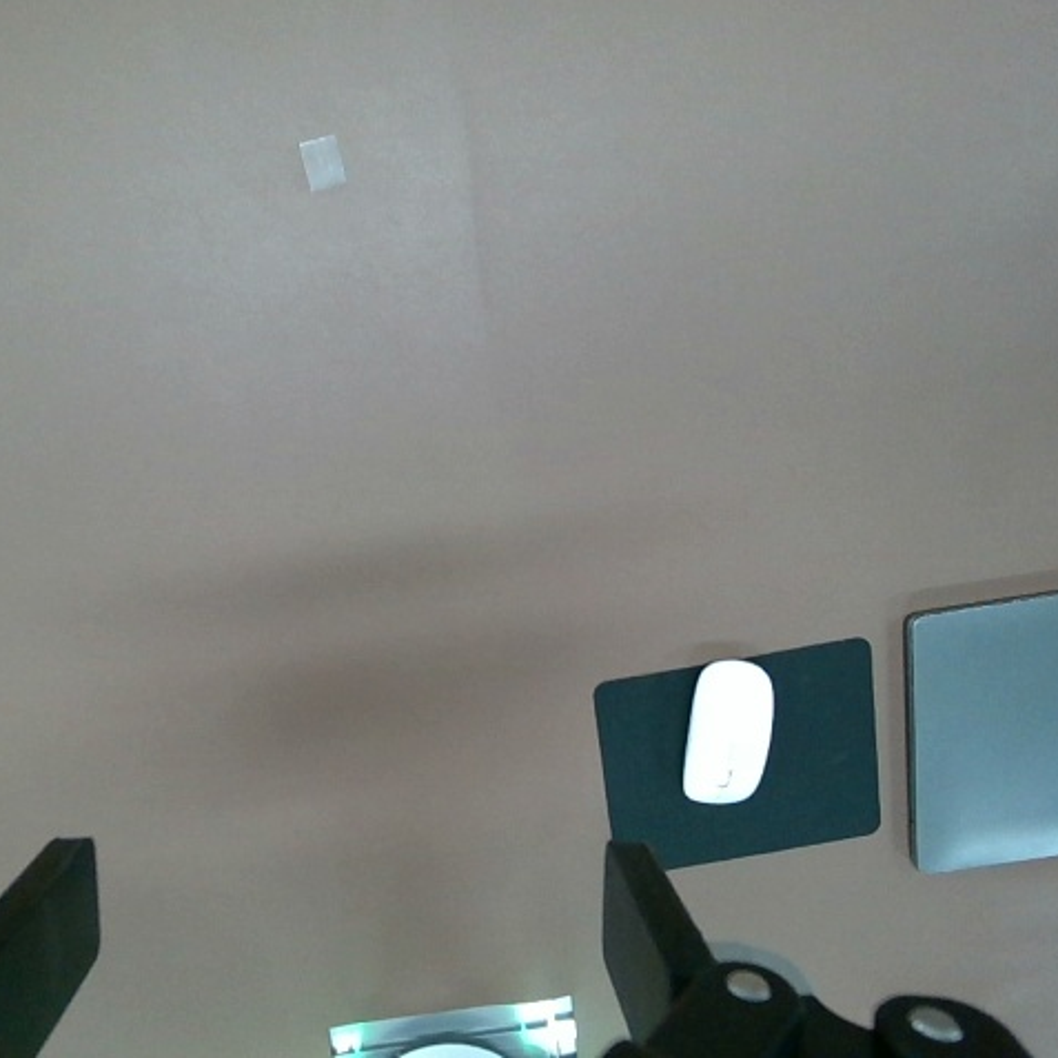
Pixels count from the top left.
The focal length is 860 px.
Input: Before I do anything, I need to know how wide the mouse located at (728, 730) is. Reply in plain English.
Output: Looks like 61 mm.
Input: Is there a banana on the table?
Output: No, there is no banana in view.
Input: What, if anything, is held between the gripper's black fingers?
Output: The gripper isn't holding anything.
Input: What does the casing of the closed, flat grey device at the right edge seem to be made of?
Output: It seems to be made of smooth metal.
